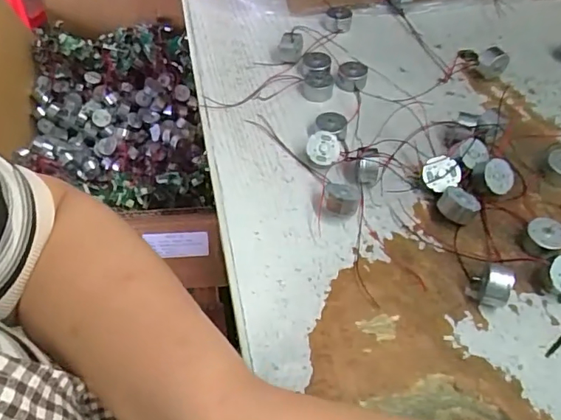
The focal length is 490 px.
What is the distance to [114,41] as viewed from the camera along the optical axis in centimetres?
72.3

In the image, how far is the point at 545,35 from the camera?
44.4cm

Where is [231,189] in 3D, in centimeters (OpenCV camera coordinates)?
(-3.4, -1.4, 34.0)

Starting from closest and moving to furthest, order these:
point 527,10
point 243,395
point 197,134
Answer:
1. point 243,395
2. point 527,10
3. point 197,134

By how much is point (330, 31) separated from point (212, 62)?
113 mm

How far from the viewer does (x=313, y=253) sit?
307mm

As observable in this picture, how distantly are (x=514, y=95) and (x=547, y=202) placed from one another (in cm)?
10.9

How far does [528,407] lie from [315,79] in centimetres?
26.9

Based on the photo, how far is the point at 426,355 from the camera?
0.270m

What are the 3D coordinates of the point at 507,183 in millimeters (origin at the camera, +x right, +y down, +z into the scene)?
(149, -17, 327)

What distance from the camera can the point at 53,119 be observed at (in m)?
0.691

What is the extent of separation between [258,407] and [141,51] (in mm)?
654

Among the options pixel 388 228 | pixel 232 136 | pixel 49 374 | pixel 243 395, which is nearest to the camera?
pixel 243 395

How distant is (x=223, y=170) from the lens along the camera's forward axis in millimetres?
350

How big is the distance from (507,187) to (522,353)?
110 millimetres

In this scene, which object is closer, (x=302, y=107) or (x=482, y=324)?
(x=482, y=324)

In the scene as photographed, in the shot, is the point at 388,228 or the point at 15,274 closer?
the point at 15,274

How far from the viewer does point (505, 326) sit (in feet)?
0.914

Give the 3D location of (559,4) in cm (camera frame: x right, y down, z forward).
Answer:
(26.6, -19.7, 47.7)

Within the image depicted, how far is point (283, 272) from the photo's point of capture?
299 mm

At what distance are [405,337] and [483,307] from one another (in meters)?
0.050

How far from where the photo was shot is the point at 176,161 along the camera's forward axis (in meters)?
0.645
